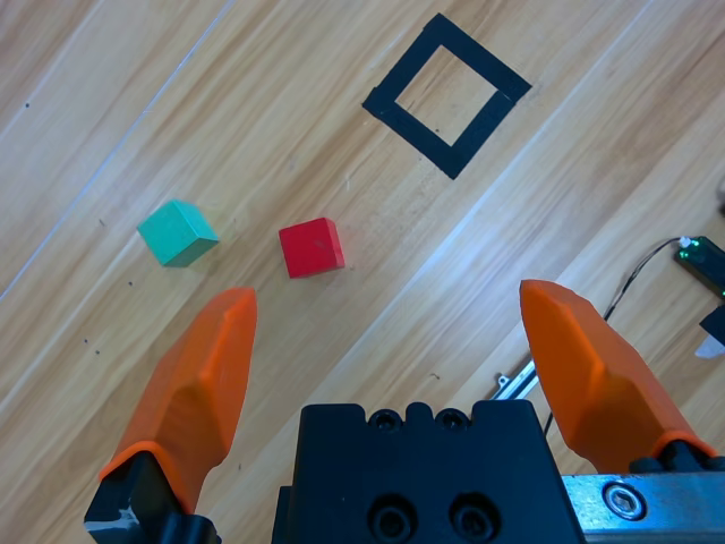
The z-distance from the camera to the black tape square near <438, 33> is 14.8 inches.
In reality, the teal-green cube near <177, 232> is 2.0 inches wide.
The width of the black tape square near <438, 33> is 3.9 inches.
